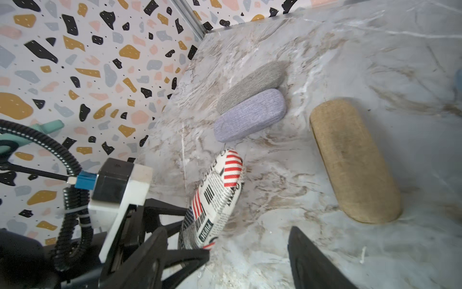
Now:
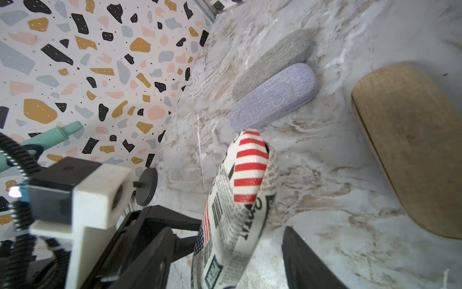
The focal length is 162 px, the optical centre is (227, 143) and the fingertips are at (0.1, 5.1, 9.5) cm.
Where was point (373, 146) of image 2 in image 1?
[322, 158]
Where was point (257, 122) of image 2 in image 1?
[237, 134]
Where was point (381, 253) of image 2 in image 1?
[325, 239]
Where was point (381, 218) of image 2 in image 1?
[326, 213]
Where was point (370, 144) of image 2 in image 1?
[320, 157]
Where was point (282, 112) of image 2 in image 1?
[258, 127]
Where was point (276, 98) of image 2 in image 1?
[254, 115]
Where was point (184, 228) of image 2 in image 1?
[174, 214]
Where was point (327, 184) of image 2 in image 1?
[290, 187]
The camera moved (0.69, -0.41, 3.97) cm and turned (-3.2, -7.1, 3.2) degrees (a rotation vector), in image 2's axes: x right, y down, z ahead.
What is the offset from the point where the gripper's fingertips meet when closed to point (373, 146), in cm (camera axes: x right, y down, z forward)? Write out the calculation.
Match in image 1: (322, 158)
Lens distortion: small
Corrected for the turn = (322, 158) rotated by (3.2, 7.1, -3.2) degrees = (351, 143)
Disparity in x = 351 - 373 = -22 px
Pixels from centre = 351 - 227 = 124 px
Depth = (focal length * move right - pixels from centre * move ahead) / disparity = (162 * 0.69 - 124 * 3.97) / (-22) = (111.78 - 492.28) / (-22) = -380.5 / (-22) = 17.3 cm
Right of the camera ≈ 15.7 cm
Down from the camera ≈ 0.2 cm
From the fingertips = (right, down, depth) - fingertips = (15.7, 0.2, 17.3) - (0.1, 5.1, 9.5) = (15.6, -4.9, 7.8) cm
Would the fingertips close on that exact spot? no
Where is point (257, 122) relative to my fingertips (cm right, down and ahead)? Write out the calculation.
Match in image 1: (237, 134)
Lens distortion: small
Corrected for the turn = (237, 134) rotated by (3.2, 7.1, -3.2) degrees = (257, 124)
Disparity in y = 124 - 122 = 2 px, too small to triangulate
Estimated depth ≈ 28.1 cm
Right of the camera ≈ 5.2 cm
Down from the camera ≈ -3.4 cm
From the fingertips = (right, down, depth) - fingertips = (5.2, -3.4, 28.1) - (0.1, 5.1, 9.5) = (5.1, -8.5, 18.6) cm
Would the fingertips close on that exact spot? no
